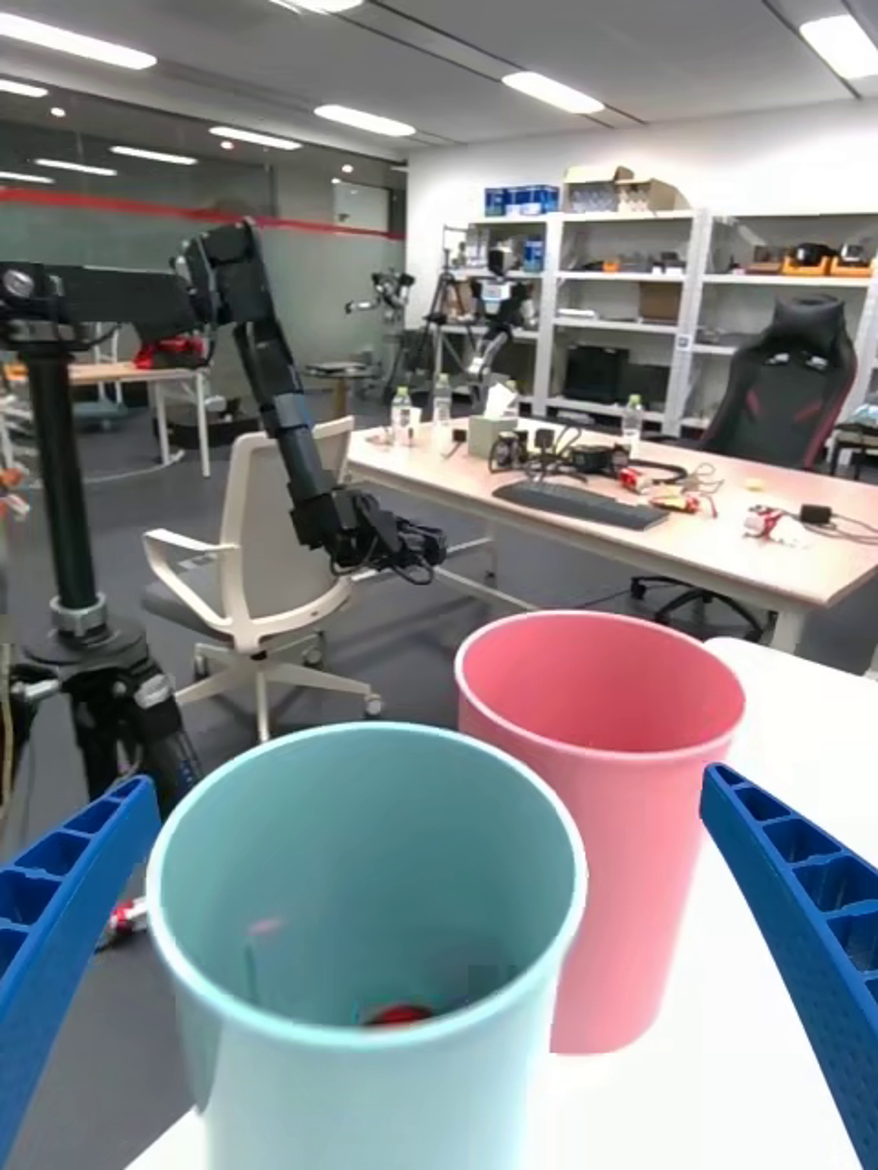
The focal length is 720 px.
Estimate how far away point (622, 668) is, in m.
0.477
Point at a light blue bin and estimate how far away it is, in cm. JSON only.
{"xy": [366, 741], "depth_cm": 34.7}
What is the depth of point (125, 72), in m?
5.859
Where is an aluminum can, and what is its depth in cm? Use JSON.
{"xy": [392, 1015], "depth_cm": 38.2}
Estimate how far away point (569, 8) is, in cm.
443.7
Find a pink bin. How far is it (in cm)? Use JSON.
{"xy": [613, 914], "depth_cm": 37.6}
